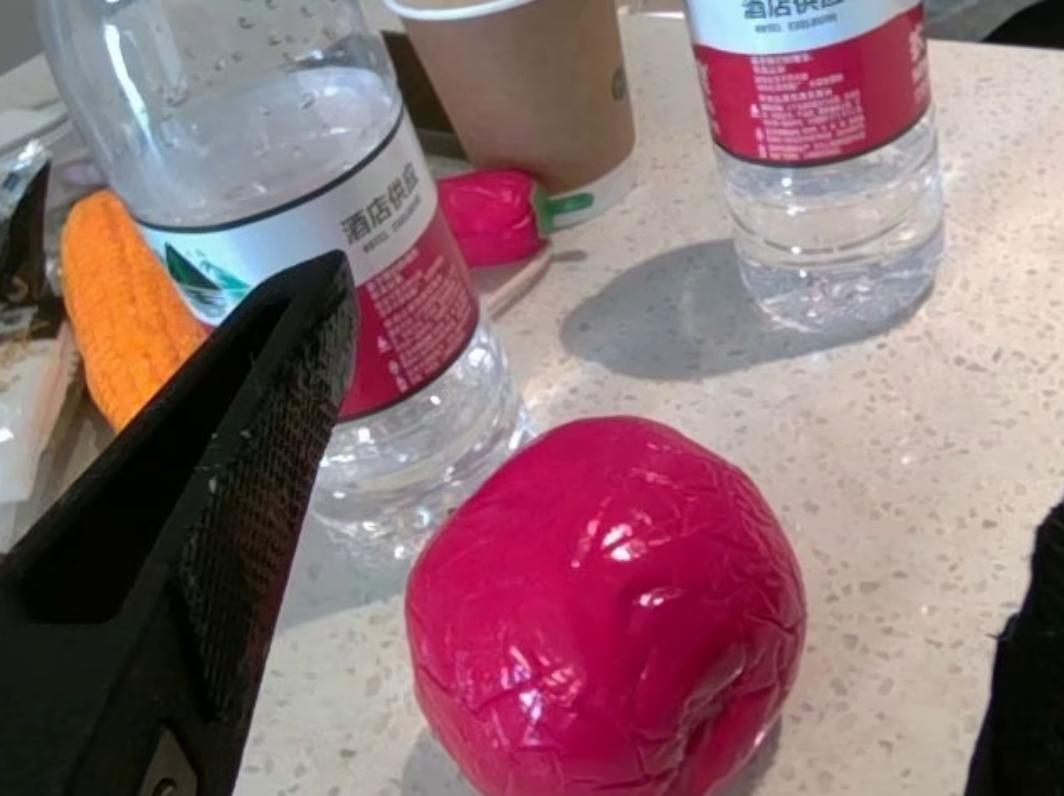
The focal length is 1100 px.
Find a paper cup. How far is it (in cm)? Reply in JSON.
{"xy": [496, 66], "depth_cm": 35.9}
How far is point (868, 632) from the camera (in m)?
0.252
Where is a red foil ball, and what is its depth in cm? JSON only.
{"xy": [609, 598], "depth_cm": 19.4}
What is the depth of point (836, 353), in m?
0.325
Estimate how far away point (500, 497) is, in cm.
21.0
